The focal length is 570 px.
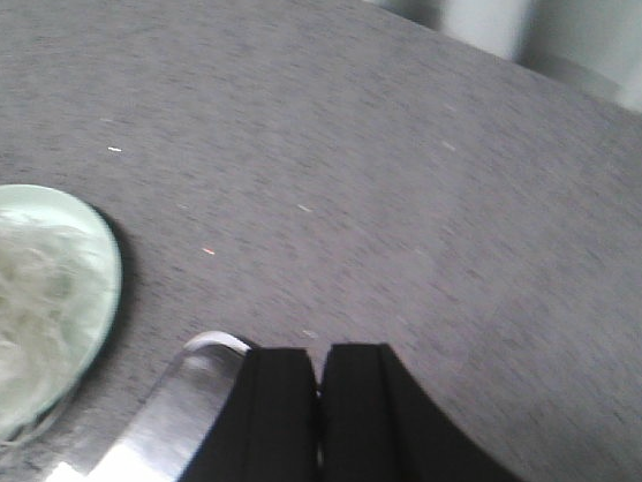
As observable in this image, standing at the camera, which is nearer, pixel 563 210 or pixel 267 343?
pixel 267 343

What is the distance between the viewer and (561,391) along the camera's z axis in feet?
1.134

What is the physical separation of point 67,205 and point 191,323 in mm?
128

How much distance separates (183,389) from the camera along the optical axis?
316mm

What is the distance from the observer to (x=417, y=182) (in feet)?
1.361

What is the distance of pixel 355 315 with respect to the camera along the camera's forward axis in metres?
0.372

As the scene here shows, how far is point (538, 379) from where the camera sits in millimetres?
349

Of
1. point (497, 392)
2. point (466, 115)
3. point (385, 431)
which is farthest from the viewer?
point (466, 115)

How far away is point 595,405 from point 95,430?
0.299 m

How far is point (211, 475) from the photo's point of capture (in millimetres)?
73

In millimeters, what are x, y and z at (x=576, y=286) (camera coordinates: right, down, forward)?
(165, 29, 374)

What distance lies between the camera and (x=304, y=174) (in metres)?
0.423

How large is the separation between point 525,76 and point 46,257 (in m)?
0.384

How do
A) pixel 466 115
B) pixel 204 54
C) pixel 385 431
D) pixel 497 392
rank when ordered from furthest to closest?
1. pixel 204 54
2. pixel 466 115
3. pixel 497 392
4. pixel 385 431

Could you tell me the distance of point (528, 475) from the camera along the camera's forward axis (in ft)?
1.073

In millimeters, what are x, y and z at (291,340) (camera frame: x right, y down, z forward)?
(-19, 64, 366)

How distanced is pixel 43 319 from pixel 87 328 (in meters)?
0.033

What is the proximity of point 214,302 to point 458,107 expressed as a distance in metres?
0.237

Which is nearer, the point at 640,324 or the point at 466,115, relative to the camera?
the point at 640,324

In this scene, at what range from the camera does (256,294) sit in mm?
381

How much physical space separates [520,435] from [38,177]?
1.256 ft

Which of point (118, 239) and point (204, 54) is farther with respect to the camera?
point (204, 54)

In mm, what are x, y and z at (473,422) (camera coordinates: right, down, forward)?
(90, 107, 341)
